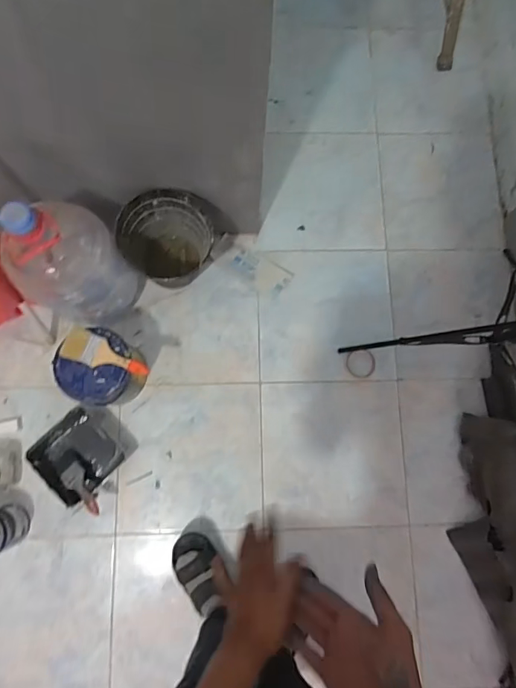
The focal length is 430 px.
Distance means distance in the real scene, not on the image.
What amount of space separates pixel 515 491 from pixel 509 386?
282mm

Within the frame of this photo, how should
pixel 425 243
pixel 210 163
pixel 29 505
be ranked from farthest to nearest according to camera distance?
pixel 425 243 > pixel 29 505 > pixel 210 163

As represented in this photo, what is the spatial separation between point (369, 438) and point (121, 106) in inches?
40.15

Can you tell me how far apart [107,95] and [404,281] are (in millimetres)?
928

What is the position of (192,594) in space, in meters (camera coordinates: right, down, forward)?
(-0.163, 0.627, 1.075)

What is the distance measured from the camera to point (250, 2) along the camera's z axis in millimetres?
822

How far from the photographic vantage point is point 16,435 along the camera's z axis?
3.894 ft

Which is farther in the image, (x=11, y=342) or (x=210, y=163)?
(x=11, y=342)

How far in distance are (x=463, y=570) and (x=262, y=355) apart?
792 millimetres

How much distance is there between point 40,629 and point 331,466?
866mm

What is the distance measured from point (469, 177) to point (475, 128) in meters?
0.166

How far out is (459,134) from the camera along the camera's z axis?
1.375 meters

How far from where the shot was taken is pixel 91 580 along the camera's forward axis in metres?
1.128

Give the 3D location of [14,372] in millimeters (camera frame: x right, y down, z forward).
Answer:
(-697, 83, 1224)

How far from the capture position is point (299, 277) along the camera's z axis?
1280 millimetres

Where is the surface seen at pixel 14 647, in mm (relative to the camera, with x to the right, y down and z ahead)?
(-623, 777, 1098)

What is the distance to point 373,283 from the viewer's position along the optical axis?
1303 millimetres

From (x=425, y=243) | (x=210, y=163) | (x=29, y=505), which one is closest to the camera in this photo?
(x=210, y=163)

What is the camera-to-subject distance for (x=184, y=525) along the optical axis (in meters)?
1.156

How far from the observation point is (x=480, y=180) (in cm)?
135.8

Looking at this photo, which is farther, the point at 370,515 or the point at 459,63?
the point at 459,63

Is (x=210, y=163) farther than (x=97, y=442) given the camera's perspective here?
No

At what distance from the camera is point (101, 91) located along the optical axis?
0.839 metres
